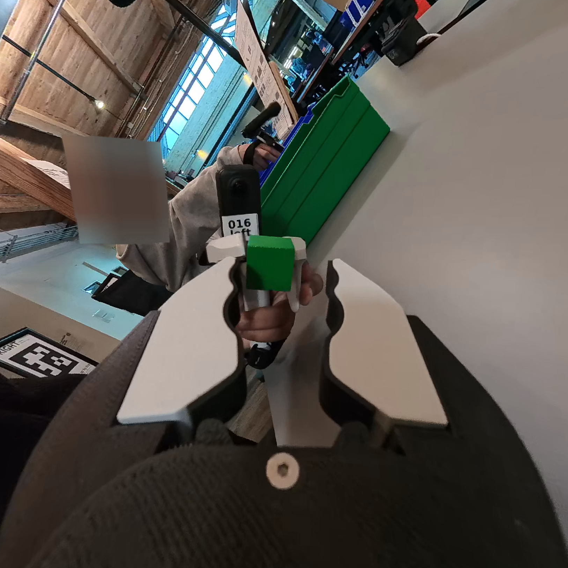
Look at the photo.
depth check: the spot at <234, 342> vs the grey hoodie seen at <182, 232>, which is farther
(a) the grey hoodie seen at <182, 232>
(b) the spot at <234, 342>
a
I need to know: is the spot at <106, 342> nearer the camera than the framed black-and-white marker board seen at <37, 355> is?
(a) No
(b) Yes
a
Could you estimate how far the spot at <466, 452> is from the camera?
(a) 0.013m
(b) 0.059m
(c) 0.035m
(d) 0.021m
b
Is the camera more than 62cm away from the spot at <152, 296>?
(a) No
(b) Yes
b
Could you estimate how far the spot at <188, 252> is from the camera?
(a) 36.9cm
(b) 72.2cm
b
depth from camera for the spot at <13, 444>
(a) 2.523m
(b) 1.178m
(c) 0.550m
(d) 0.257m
d
